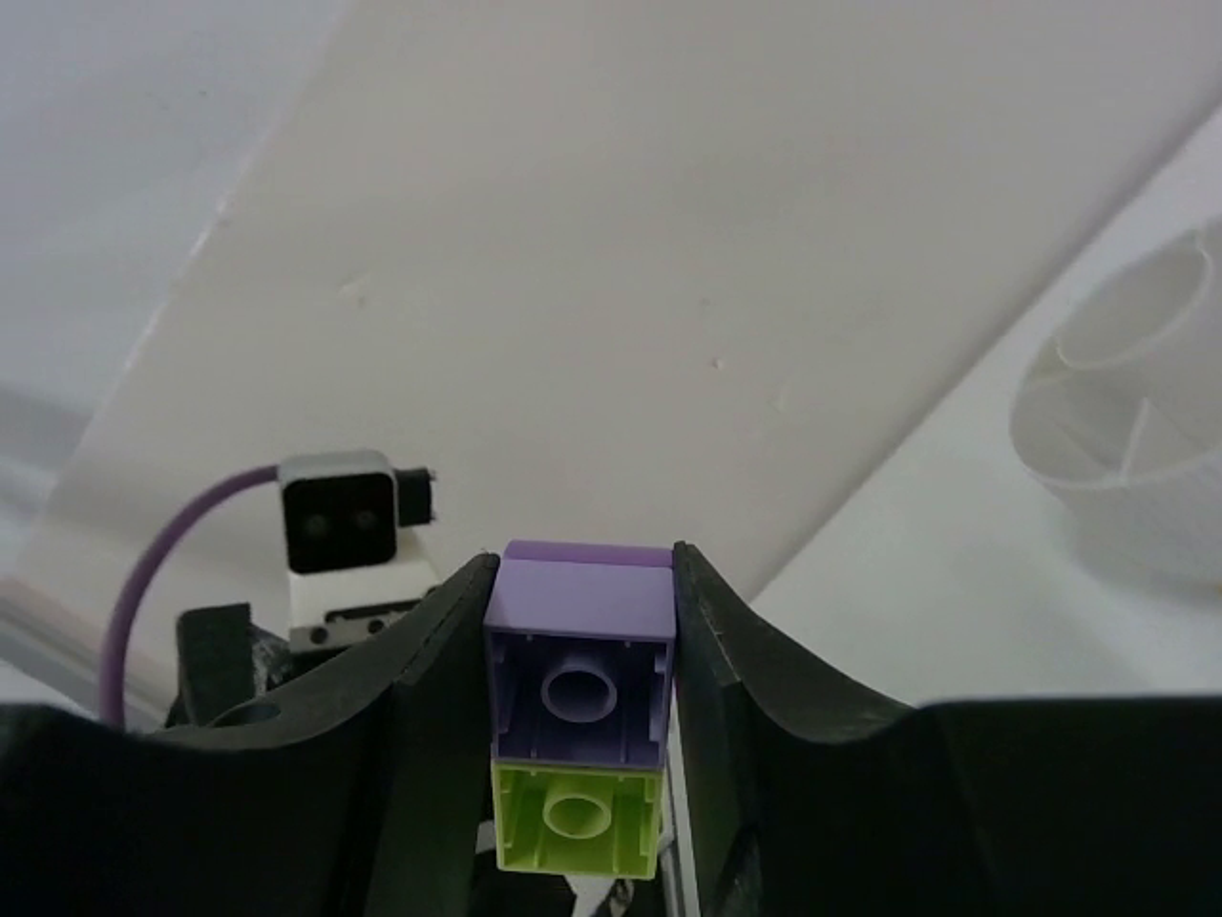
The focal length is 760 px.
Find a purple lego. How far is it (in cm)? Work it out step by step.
Location: (579, 631)
Endpoints: (571, 763), (584, 561)
Size in pixels = √((584 - 571)² + (763 - 561)²) = 202 px
True size ≈ 3.6 cm
Distance from the camera = focal length · true size / size in pixels = 760 · 3.6 / 202 = 13.5 cm
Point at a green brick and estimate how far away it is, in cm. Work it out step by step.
Location: (566, 820)
Endpoints: (496, 816), (660, 825)
Size in pixels = √((660 - 496)² + (825 - 816)²) = 164 px
True size ≈ 3.2 cm
Distance from the camera = focal length · true size / size in pixels = 760 · 3.2 / 164 = 14.8 cm
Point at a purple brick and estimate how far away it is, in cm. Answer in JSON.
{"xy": [621, 554], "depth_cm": 14.4}
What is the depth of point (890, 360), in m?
0.631
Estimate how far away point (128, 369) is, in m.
0.616
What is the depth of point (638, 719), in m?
0.139
